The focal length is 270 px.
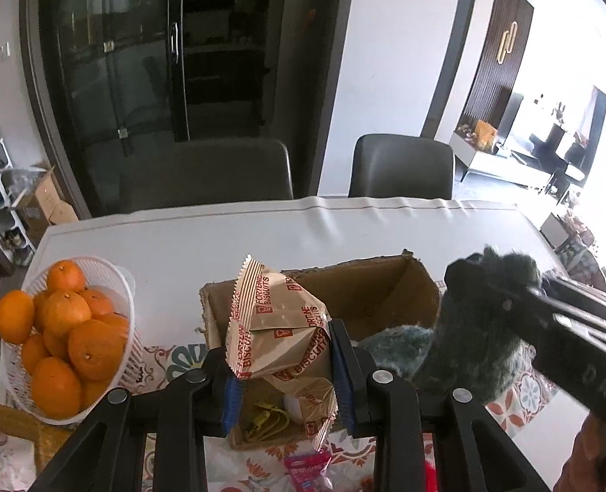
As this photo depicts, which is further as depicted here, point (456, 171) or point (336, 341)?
point (456, 171)

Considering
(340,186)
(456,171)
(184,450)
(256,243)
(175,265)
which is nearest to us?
(184,450)

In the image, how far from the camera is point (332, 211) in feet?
1.842

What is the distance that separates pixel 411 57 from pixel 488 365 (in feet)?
4.845

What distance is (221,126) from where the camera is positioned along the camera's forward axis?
2.069 meters

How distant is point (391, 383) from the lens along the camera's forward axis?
72mm

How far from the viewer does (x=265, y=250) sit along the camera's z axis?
1.536 feet

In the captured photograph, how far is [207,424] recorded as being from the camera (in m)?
0.061

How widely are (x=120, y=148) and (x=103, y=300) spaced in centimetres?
128.1

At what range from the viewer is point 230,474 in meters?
0.225

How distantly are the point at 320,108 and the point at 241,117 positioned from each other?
107.6 cm

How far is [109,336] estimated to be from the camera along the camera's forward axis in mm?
224

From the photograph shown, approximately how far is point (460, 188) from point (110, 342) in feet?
8.922

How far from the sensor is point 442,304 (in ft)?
0.412

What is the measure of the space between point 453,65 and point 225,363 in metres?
3.200

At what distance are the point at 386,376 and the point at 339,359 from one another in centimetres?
1.9

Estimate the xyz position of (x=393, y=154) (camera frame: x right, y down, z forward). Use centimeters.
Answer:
(23.9, -24.0, 65.1)

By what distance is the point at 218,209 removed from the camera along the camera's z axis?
52.5cm

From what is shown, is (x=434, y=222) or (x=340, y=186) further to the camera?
(x=340, y=186)

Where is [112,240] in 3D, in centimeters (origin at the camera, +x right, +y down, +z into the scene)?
(-37.0, -1.6, 43.4)

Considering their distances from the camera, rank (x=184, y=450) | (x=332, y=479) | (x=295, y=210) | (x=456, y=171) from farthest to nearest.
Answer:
(x=456, y=171) > (x=295, y=210) > (x=332, y=479) > (x=184, y=450)

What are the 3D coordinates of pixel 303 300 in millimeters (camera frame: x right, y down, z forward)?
(0, 24, 115)

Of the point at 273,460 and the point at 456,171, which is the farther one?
the point at 456,171
